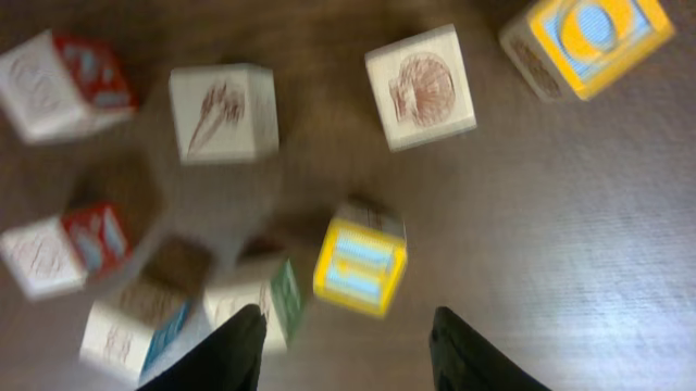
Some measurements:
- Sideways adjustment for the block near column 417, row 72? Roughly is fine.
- Relative to the jaws, the side-to-side position of the block near column 417, row 72 is 2 cm to the right.
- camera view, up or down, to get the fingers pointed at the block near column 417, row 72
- In the wrist camera frame, the gripper points at the block near column 417, row 72 by going up.
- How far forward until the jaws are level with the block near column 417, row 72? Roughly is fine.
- Looking down the gripper's axis, the fingertips are behind the block near column 417, row 72 by 5 cm.
